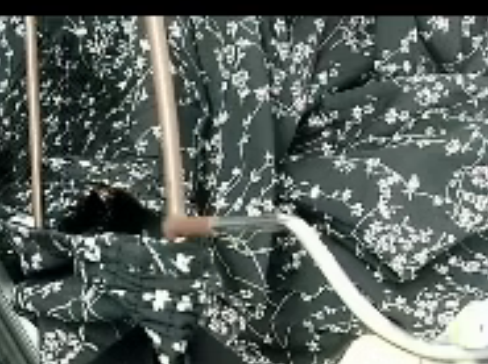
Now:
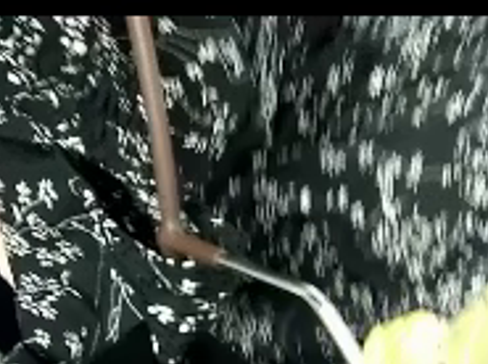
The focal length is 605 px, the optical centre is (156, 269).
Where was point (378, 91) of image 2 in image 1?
[393, 119]
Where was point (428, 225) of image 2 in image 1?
[415, 230]
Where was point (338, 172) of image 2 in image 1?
[348, 172]
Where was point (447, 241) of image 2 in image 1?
[429, 247]
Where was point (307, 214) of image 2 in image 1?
[315, 206]
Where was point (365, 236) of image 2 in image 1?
[360, 228]
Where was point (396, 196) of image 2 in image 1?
[393, 200]
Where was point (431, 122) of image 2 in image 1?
[432, 150]
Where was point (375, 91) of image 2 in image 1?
[391, 119]
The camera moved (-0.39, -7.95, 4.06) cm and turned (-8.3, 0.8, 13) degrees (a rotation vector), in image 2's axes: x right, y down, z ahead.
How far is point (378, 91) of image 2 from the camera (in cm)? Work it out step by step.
Match in image 1: (393, 119)
Lens distortion: small
With the camera's turn undone = (393, 119) rotated by (8.3, -0.8, -13) degrees = (344, -29)
Parallax in y = -29 - 91 = -120 px
Pixels from centre = -29 - 269 = -298 px
Depth = (focal length * move down - pixels from centre * move ahead) / parallax = (605 * (-7.95) - (-298) * 4.06) / (-120) = (-4809.75 - (-1209.88)) / (-120) = -3599.87 / (-120) = 30.0 cm
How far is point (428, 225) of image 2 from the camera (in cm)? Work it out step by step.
Match in image 1: (415, 230)
Lens distortion: small
With the camera's turn undone = (415, 230) rotated by (8.3, -0.8, -13) degrees = (386, 84)
Parallax in y = 84 - 225 = -141 px
Pixels from centre = 84 - 269 = -185 px
Depth = (focal length * move down - pixels from centre * move ahead) / parallax = (605 * (-7.95) - (-185) * 4.06) / (-141) = (-4809.75 - (-751.1)) / (-141) = -4058.65 / (-141) = 28.8 cm
